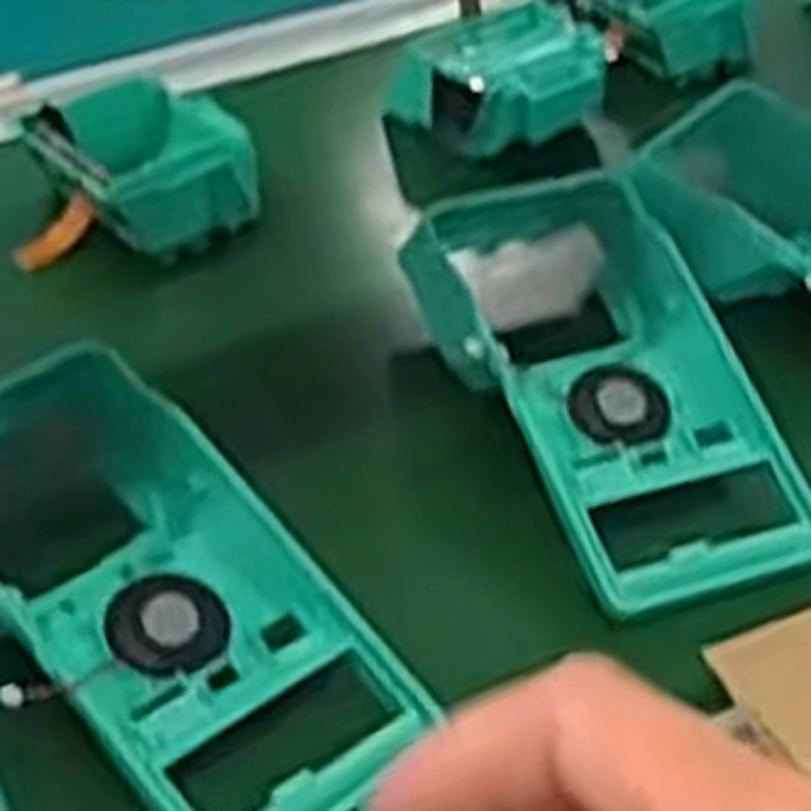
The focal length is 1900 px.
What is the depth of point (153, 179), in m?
0.726
